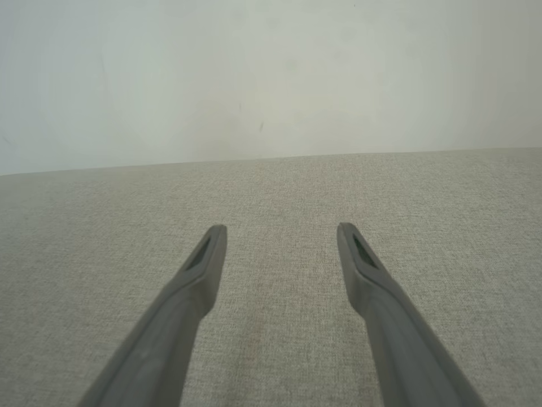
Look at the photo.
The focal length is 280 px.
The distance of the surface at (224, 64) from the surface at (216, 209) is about 31.8 cm.
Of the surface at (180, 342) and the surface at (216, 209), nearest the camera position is the surface at (180, 342).
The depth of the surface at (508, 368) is 10.5 cm.
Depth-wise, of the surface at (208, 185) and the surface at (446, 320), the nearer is the surface at (446, 320).
